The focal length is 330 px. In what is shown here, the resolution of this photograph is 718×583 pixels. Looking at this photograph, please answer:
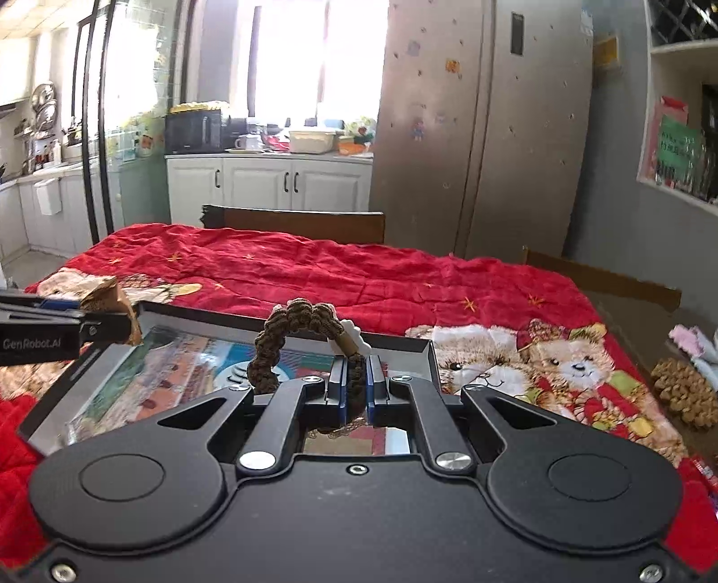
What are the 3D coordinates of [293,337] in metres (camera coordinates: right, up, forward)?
(-0.062, -0.054, 0.323)

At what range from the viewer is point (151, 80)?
1584 millimetres

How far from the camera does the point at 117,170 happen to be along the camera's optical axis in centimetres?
156.7

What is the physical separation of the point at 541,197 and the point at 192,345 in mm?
1398

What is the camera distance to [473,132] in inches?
46.68

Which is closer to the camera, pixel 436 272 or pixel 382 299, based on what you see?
pixel 382 299

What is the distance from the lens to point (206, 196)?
6.143ft

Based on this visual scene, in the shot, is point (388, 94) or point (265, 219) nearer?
point (265, 219)

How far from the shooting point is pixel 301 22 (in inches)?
68.59

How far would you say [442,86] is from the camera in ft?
3.69

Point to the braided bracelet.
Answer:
(295, 341)

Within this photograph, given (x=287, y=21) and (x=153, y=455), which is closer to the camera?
(x=153, y=455)

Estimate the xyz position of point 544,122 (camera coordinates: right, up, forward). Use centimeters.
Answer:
(77.3, 65.9, 110.5)

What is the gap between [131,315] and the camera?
189 mm

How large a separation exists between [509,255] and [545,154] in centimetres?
47.6

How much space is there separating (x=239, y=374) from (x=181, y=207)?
6.664 ft

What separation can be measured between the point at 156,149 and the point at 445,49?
1.89 metres

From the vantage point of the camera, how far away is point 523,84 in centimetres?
105.5
